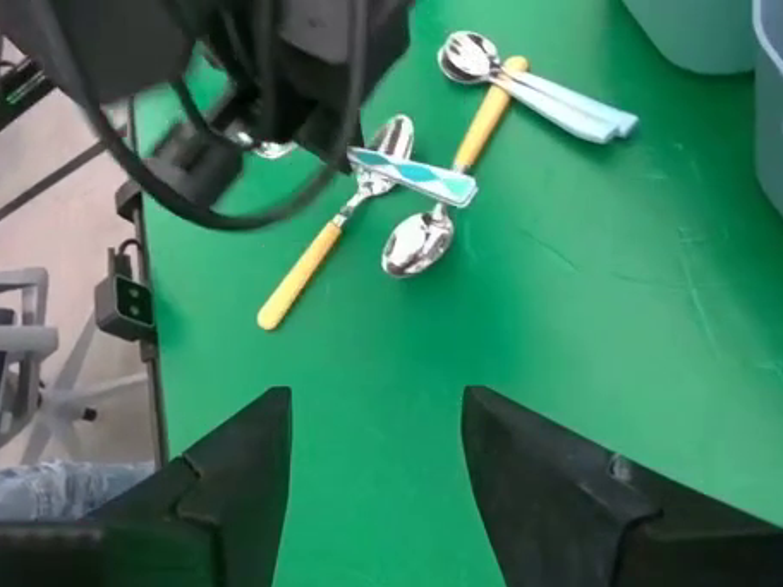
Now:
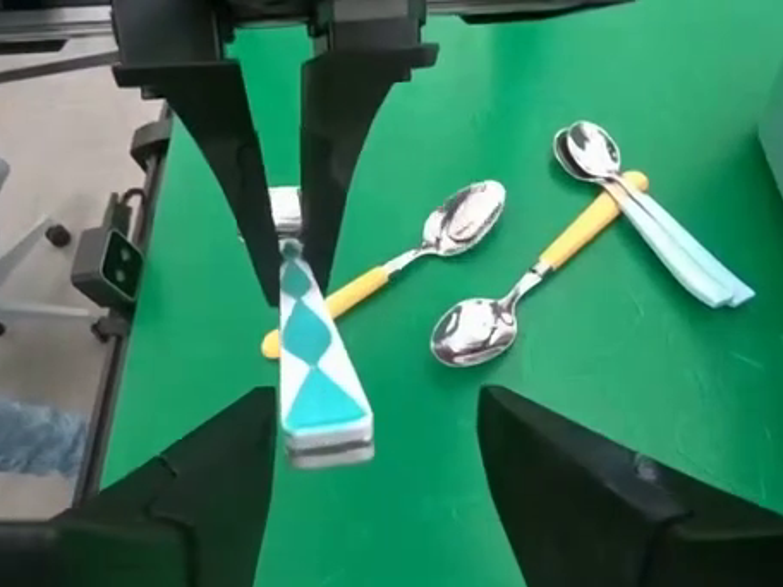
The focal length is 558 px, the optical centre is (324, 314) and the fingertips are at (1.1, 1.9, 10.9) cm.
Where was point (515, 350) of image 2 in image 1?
[458, 245]
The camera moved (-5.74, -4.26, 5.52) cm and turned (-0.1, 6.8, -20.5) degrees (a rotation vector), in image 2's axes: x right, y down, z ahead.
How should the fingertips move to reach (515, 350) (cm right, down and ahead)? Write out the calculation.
Match in image 1: (458, 245)
Lens distortion: small
Without the rotation = (458, 245) rotated by (0.1, -6.8, 20.5) degrees = (406, 284)
Parallax in x = 406 - 515 = -109 px
Pixels from centre = 406 - 324 = 82 px
Depth = (focal length * move right - pixels from centre * move ahead) / parallax = (558 * (-5.74) - 82 * 5.52) / (-109) = (-3202.92 - 452.64) / (-109) = -3655.56 / (-109) = 33.5 cm
Right of the camera = (x - centre x) * depth / focal length = (515 - 324) * 33.5 / 558 = 11.5 cm
Down from the camera = (y - centre y) * depth / focal length = (350 - 314) * 33.5 / 558 = 2.2 cm
Offset = (right, down, depth) - fingertips = (11.5, 2.2, 33.5) - (1.1, 1.9, 10.9) = (10.4, 0.3, 22.6) cm
Is that point where the fingertips would close? no
